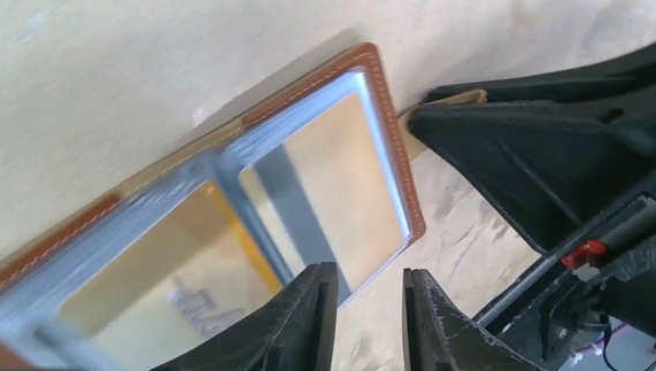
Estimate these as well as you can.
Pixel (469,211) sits 11.0 inches from the camera.
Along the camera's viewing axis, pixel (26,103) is 5.4 inches out.
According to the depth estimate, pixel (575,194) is 7.1 inches from the camera.
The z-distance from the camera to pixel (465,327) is 3.6 inches.
